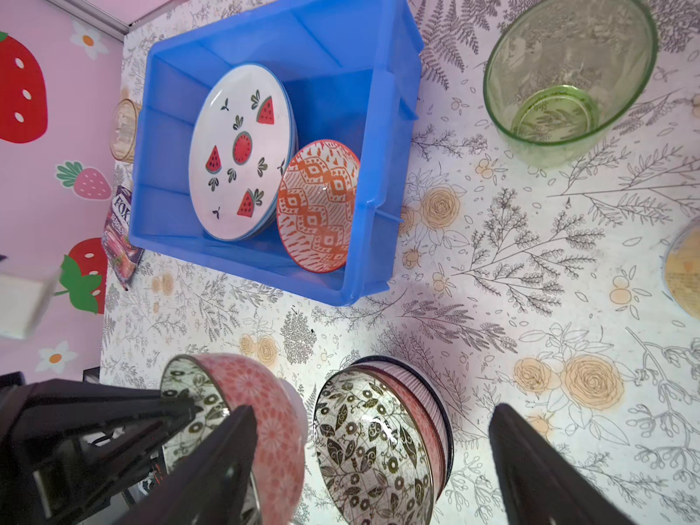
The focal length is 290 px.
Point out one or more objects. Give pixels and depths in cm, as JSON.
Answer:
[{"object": "orange bowl", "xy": [319, 204], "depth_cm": 33.3}, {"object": "striped bowl", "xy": [439, 409], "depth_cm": 22.8}, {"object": "watermelon plate", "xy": [241, 150], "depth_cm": 39.1}]

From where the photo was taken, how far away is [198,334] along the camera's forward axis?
50.1 centimetres

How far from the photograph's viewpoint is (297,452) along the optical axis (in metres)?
0.162

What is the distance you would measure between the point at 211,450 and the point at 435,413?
18.3 centimetres

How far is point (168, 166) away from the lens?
433 millimetres

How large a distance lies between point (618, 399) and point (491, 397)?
0.091 metres

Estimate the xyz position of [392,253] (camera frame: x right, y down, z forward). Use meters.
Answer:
(0.045, -0.008, 0.301)

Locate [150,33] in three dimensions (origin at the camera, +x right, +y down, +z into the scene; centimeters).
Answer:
(-39.3, -42.8, 60.9)

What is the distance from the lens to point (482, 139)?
10.39 inches

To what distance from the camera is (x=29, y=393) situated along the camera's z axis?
0.178m

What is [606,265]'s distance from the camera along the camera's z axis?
21.3 centimetres

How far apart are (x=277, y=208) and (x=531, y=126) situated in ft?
0.821

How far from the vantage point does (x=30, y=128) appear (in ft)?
2.041

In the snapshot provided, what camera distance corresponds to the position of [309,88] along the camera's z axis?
1.221 ft

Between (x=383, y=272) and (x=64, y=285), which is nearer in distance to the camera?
(x=383, y=272)

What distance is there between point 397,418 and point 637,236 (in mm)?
236

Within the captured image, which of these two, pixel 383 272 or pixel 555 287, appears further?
pixel 383 272

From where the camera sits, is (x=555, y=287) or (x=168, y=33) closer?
(x=555, y=287)
